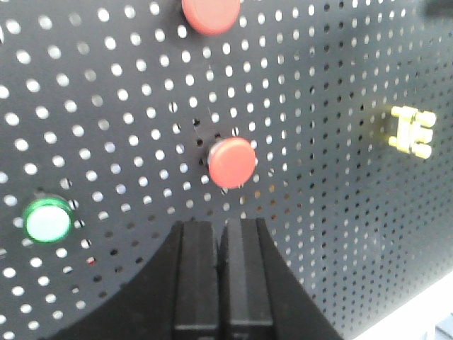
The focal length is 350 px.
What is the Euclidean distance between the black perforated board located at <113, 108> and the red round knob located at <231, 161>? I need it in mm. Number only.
91
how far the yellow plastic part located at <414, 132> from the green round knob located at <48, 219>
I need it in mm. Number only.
316
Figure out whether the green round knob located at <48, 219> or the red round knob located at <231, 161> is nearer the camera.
green round knob
